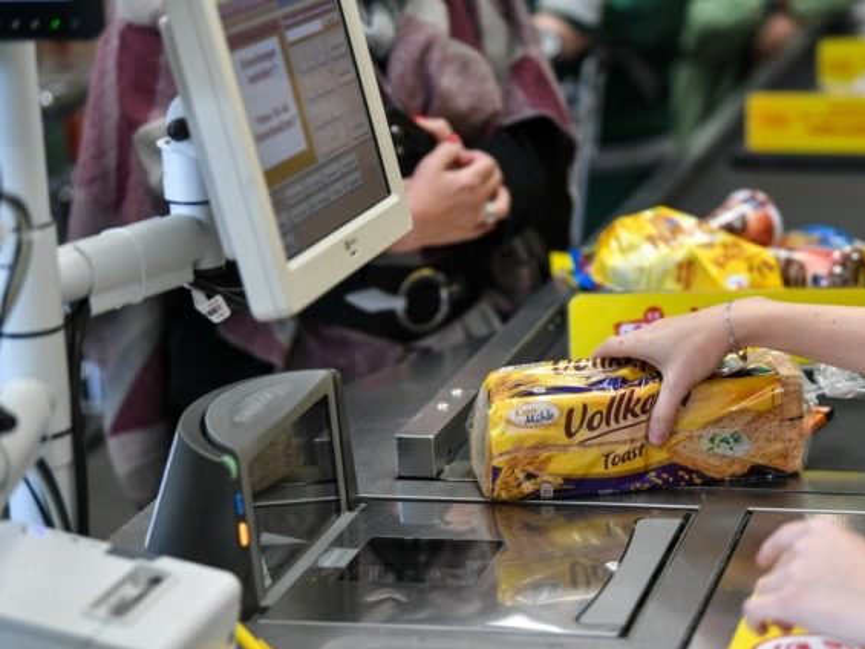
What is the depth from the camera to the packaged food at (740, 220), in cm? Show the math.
Edge pixels: (711, 212), (781, 239)
Real size across the view ≈ 7.2 cm
Size in pixels = √((781 - 711)² + (239 - 212)²) = 75 px
Focal length ≈ 2180 px
Distance = focal length · real size / size in pixels = 2180 · 7.2 / 75 = 209.3 cm
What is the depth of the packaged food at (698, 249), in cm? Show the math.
Edge pixels: (588, 267), (779, 263)
Real size across the view ≈ 17.1 cm
Size in pixels = √((779 - 588)² + (267 - 263)²) = 191 px
Distance = focal length · real size / size in pixels = 2180 · 17.1 / 191 = 195.2 cm
